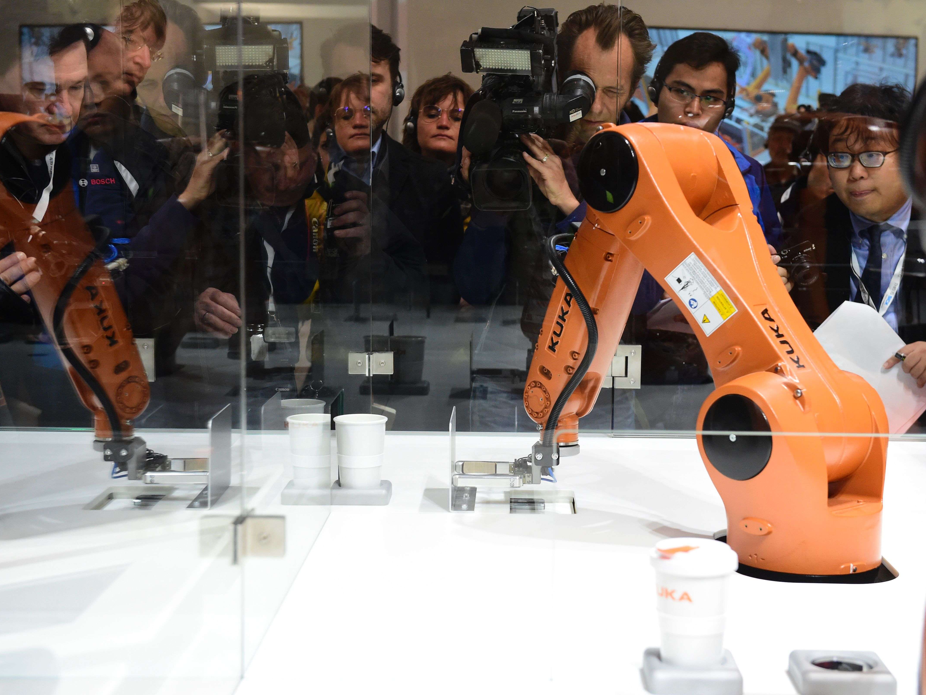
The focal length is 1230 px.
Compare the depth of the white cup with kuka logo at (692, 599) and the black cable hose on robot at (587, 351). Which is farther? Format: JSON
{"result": "black cable hose on robot"}
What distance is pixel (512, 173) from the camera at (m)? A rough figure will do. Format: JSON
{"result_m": 1.7}
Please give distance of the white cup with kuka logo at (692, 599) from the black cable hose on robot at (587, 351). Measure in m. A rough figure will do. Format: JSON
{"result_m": 0.5}
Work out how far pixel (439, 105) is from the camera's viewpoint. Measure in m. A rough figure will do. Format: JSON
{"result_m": 1.8}
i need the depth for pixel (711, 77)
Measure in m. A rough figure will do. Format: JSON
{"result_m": 1.7}
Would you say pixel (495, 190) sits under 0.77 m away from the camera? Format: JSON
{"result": false}
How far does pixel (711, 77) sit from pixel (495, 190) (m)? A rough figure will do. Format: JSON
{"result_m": 0.3}
